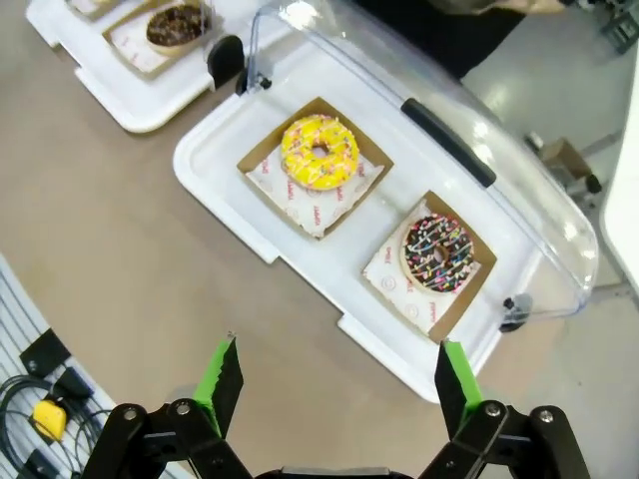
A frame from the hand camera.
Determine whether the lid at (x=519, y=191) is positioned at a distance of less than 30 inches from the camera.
yep

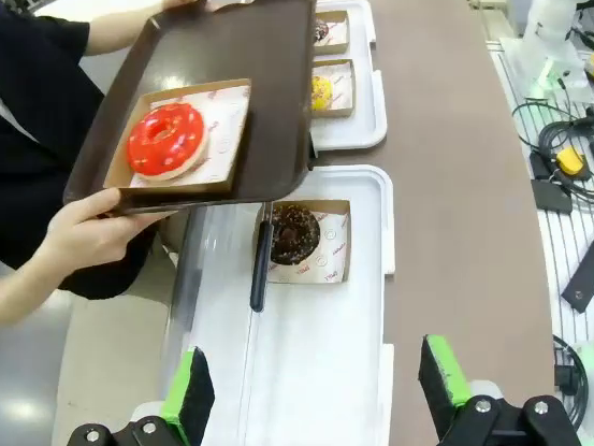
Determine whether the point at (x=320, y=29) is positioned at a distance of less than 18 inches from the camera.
nope

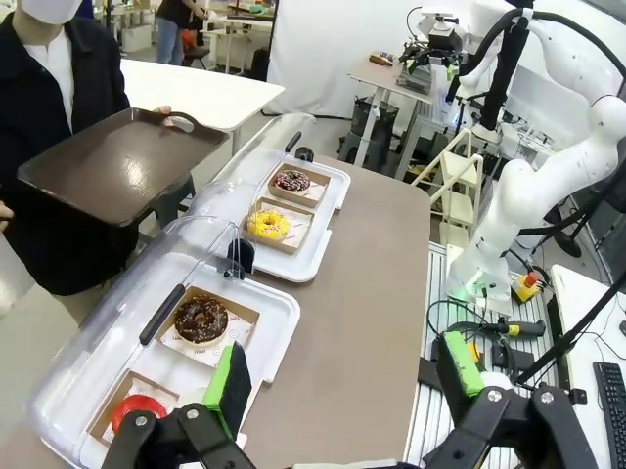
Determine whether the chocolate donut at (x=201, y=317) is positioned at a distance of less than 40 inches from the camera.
yep

